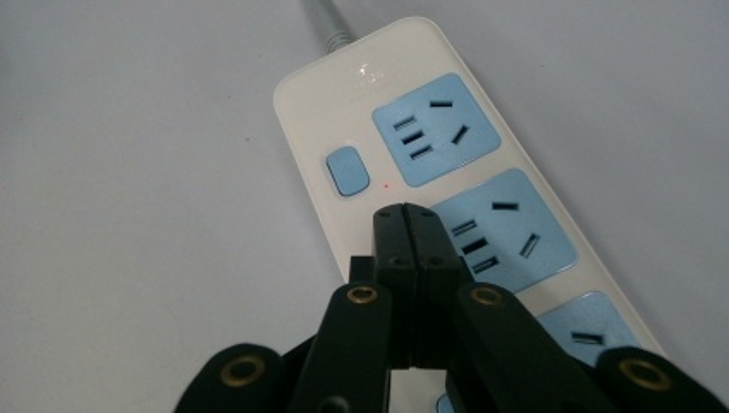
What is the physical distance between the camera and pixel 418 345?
0.256 ft

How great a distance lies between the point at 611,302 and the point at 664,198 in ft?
0.193

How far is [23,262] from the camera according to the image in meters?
0.176

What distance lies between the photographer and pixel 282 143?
0.165 metres

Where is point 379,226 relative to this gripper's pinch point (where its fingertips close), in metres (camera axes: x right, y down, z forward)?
(-0.005, -0.004, -0.022)

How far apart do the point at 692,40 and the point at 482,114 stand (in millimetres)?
100

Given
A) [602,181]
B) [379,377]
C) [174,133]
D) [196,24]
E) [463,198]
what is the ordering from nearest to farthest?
[379,377], [463,198], [602,181], [174,133], [196,24]

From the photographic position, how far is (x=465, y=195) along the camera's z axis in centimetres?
11.8

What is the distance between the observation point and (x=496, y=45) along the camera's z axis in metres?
0.165

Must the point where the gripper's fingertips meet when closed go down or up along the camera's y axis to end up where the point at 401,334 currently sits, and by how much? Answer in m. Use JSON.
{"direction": "down", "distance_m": 0.018}

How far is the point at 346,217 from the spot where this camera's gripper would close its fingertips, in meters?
0.019

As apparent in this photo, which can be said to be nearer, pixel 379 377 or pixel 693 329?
pixel 379 377

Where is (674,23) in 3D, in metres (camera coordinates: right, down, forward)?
(0.127, -0.075, 0.152)

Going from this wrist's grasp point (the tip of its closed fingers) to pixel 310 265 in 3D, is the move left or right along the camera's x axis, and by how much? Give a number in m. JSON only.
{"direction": "left", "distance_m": 0.029}

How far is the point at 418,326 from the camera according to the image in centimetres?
7.7

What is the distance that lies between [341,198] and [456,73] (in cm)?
6.1

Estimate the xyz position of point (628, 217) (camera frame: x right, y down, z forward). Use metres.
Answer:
(0.096, 0.004, 0.133)

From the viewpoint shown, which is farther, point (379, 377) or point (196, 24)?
point (196, 24)

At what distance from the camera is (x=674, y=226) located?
0.129 m

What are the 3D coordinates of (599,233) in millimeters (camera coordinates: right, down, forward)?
(85, 9, 134)

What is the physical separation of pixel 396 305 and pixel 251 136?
12.2 cm

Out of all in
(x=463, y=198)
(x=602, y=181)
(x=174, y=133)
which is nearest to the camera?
(x=463, y=198)

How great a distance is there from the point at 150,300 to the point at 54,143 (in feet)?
0.367

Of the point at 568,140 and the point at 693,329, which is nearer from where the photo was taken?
the point at 693,329

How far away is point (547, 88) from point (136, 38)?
8.48 inches

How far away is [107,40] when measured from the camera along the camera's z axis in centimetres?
21.3

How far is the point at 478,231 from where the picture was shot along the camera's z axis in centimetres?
11.3
